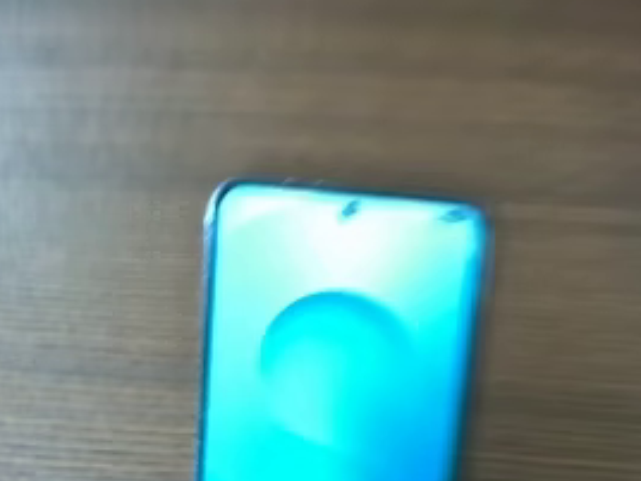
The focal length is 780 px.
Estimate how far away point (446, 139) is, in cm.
20.1
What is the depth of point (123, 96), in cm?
19.8
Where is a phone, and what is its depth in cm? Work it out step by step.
Position in the image: (345, 269)
Edges: (203, 431), (458, 452)
Apparent size = √((458 − 203)² + (452 − 431)²) = 256 px
Real size ≈ 6.9 cm
Depth = focal length × real size ÷ apparent size = 780 × 6.9 ÷ 256 = 21.0 cm
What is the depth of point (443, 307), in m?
0.202
